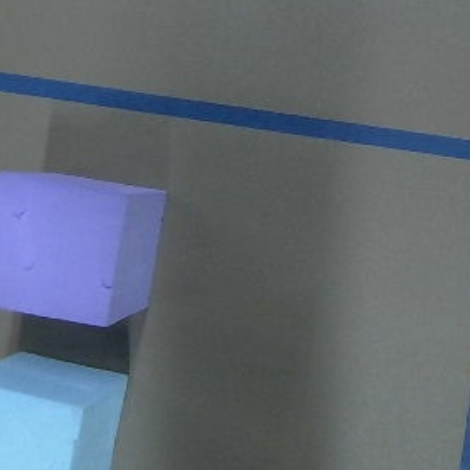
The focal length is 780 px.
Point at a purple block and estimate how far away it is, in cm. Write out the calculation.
Pixel: (69, 253)
Edge pixels: (59, 317), (82, 178)
Span in pixels = sqrt((82 - 59)**2 + (317 - 178)**2) = 141 px
Physical span ~ 6.2 cm
Depth = focal length * physical span / span in pixels = 780 * 6.2 / 141 = 34.3 cm
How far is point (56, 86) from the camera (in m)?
0.408
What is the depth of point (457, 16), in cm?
39.9
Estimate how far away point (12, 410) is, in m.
0.341
